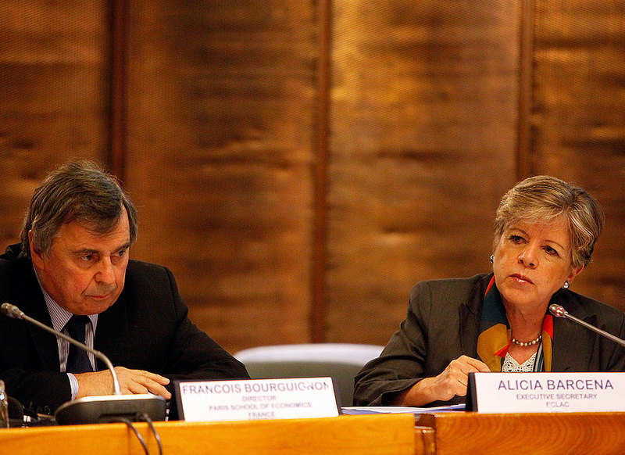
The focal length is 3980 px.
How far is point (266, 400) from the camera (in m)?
5.000
